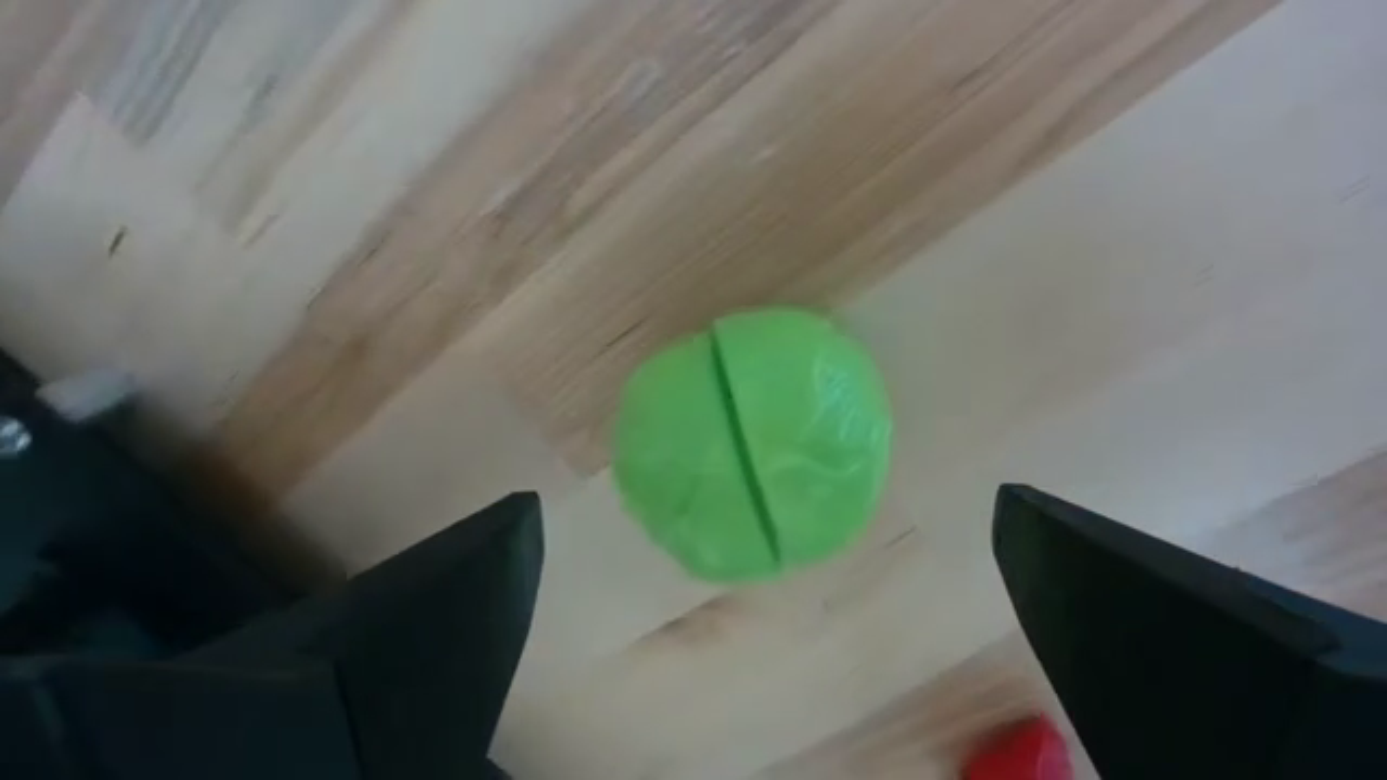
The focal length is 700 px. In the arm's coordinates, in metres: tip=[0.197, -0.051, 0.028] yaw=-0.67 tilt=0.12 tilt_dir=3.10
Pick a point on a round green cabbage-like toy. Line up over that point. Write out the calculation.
Round green cabbage-like toy: pixel (753, 419)
Where the gripper would land: (766, 493)
Gap right in the picture ≈ -0.002 m
Gap up in the picture ≈ 0.012 m
Picture right, in the arm's axes = (cos(yaw), sin(yaw)) = (cos(-0.67), sin(-0.67)) = (0.784, -0.621)
Picture up, in the arm's axes = (-sin(yaw), cos(yaw)) = (0.621, 0.784)
Move = gap right × picture right + gap up × picture up = -0.002 × (0.784, -0.621) + 0.012 × (0.621, 0.784) = (0.006, 0.011) m
New position = tip + move = (0.197, -0.051) + (0.006, 0.011) = (0.203, -0.040) m
Length of the move = √(0.006² + 0.011²) = 0.013 m
Lined up before the move (within 0.02 m)? 0.013 < 0.02, so yes
